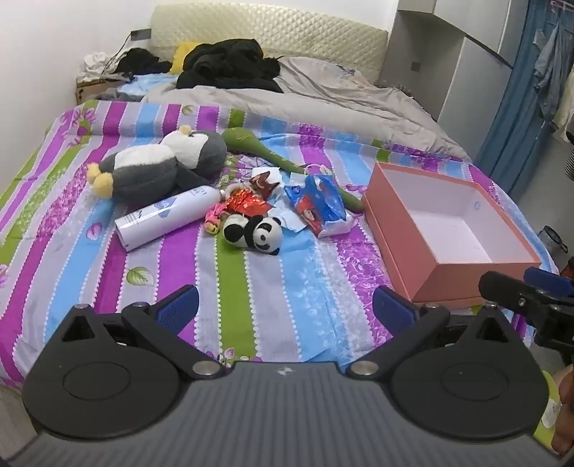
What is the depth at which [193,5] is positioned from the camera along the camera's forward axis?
135.6 centimetres

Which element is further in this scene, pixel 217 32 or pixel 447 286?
pixel 217 32

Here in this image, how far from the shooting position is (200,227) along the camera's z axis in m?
0.502

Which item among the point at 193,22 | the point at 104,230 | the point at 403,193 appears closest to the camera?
the point at 104,230

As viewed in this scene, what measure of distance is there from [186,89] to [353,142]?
599mm

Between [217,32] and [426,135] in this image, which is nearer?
[426,135]

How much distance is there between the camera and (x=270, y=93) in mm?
925

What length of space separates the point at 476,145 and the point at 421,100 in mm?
729

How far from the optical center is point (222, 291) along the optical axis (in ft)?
1.276

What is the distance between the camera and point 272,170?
66.0 cm

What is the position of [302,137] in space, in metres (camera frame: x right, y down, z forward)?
(0.047, -0.263, 0.774)

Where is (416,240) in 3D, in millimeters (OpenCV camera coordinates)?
(205, 23, 389)

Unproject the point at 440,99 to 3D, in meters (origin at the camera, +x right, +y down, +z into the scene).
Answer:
(1.262, -1.034, 1.763)

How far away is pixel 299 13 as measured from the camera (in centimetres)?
153.0

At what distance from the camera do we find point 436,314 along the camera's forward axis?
8.4 cm

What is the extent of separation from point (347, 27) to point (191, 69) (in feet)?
4.538

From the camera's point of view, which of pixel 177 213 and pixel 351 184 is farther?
pixel 351 184

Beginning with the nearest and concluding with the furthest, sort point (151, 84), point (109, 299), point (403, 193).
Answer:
1. point (109, 299)
2. point (403, 193)
3. point (151, 84)

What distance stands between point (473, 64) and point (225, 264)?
92.20 inches

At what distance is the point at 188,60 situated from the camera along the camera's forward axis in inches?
42.50

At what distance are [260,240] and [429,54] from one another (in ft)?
7.868

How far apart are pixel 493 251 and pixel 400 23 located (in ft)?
6.916

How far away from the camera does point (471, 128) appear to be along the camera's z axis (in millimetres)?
1908
